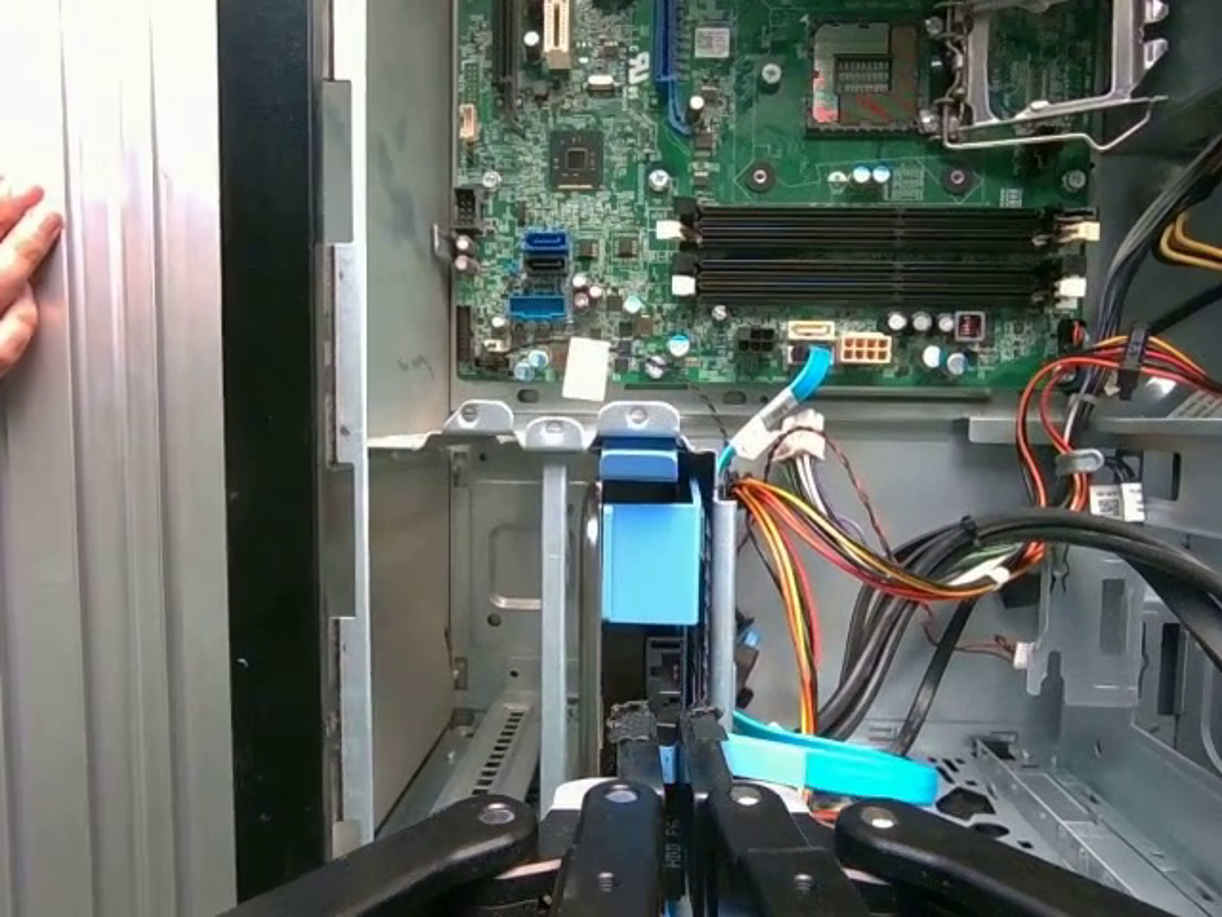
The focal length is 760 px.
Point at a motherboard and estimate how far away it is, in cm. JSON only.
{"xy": [715, 190], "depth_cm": 29.8}
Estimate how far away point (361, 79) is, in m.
0.152
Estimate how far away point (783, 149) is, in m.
0.296
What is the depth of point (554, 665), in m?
0.176
